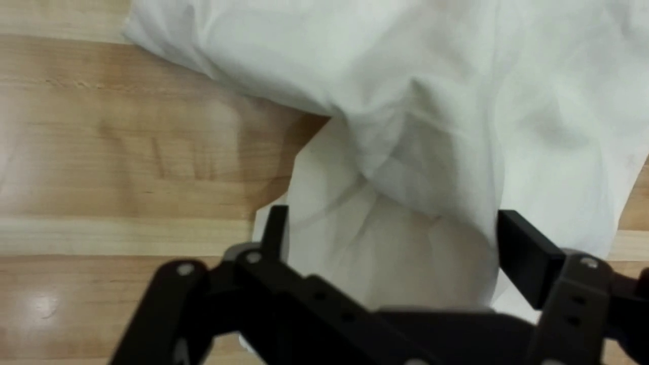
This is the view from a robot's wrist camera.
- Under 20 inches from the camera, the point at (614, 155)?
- yes
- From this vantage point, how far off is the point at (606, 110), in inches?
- about 10.1 inches
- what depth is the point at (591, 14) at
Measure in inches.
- about 9.0 inches
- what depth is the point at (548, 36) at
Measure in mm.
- about 224 millimeters
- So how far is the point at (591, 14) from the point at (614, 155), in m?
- about 0.100 meters
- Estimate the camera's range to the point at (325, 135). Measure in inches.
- about 8.8 inches
